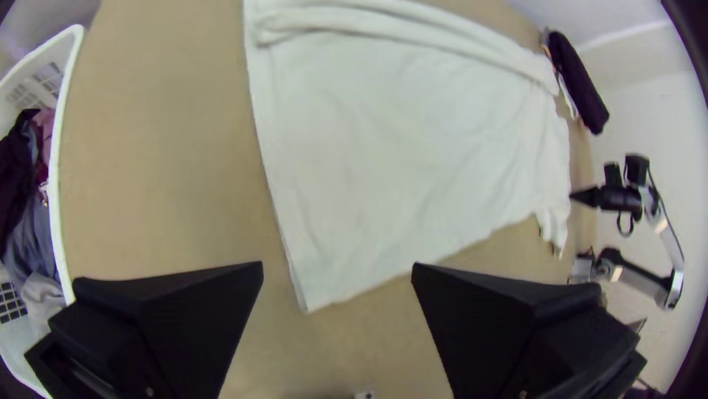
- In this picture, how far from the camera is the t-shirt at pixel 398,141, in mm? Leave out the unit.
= 258
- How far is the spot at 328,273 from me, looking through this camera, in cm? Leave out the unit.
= 23
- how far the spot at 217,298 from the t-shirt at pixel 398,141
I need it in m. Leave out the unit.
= 0.23
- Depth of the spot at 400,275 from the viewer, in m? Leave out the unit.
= 0.26
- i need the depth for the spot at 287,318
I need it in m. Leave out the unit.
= 0.22
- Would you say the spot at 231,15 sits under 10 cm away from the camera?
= no
